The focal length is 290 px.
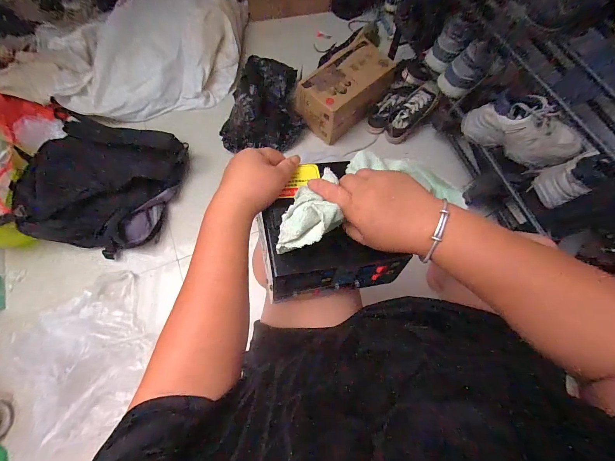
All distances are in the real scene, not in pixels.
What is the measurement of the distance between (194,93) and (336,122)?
1.791 feet

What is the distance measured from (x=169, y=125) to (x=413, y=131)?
86.2 cm

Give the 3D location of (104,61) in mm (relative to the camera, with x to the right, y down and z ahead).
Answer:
(-727, -606, 1031)

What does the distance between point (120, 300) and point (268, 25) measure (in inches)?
44.73

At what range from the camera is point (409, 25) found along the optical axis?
0.918 m

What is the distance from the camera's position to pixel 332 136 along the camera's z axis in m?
0.997

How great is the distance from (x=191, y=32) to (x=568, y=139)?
118.0 cm

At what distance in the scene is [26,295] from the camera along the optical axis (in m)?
0.889

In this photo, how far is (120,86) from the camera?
40.52 inches

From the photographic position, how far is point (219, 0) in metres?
1.055

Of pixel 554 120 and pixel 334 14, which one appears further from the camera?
pixel 334 14

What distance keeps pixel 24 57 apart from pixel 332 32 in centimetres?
115.8

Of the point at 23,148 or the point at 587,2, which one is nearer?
the point at 587,2

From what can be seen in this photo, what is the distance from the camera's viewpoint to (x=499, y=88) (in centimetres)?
69.0

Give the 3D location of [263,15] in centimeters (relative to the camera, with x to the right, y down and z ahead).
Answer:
(-17.9, -86.3, 115.9)

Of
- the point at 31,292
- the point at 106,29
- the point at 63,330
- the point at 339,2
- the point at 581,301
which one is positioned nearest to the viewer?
the point at 581,301

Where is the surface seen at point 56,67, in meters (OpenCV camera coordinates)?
(-0.898, -0.583, 1.032)

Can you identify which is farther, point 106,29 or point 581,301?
point 106,29

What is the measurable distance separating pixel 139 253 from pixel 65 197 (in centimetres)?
28.5

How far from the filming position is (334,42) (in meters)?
1.233

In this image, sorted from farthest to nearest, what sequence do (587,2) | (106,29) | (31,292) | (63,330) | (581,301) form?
(106,29) → (31,292) → (63,330) → (587,2) → (581,301)

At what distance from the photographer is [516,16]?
2.131ft

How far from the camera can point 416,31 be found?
910mm
